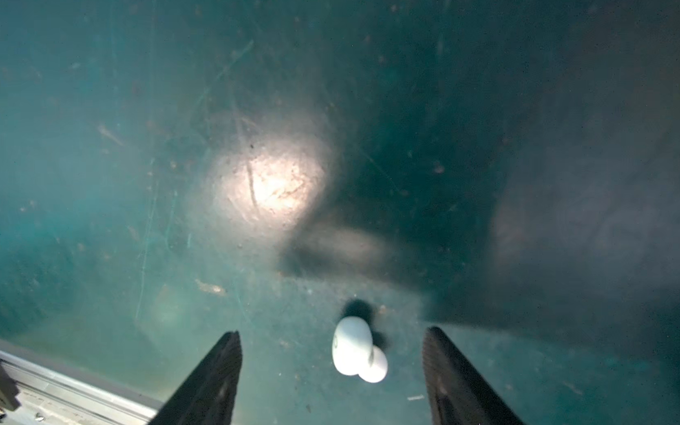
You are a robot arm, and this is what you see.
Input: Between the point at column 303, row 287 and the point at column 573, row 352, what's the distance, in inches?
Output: 3.8 inches
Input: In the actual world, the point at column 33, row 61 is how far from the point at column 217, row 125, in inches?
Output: 3.1 inches
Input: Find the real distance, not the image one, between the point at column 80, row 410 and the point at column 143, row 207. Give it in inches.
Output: 10.0 inches
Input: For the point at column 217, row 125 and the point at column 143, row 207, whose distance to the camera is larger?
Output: The point at column 143, row 207
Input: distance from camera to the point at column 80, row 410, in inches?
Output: 9.5 inches
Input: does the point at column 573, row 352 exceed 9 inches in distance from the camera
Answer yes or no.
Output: No
